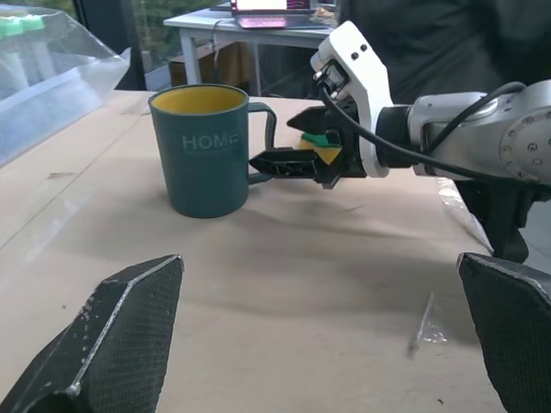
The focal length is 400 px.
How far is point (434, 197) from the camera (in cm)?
37.8
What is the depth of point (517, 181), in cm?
26.1
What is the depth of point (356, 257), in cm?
30.8
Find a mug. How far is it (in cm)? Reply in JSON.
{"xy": [199, 120], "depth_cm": 29.4}
